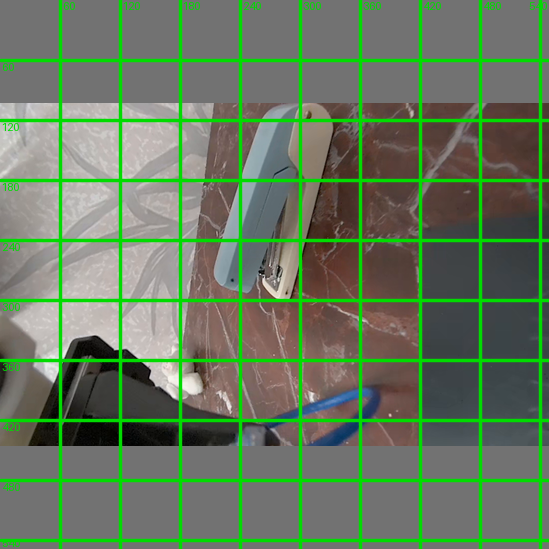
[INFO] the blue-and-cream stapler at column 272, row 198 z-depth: 27.0 cm
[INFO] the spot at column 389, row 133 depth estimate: 22.4 cm
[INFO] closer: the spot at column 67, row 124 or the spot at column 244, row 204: the spot at column 244, row 204
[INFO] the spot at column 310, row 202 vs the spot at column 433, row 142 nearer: the spot at column 433, row 142
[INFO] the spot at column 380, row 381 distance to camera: 22.1 cm
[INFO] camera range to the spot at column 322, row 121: 26.3 cm
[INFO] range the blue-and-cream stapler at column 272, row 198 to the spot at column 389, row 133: 9.2 cm
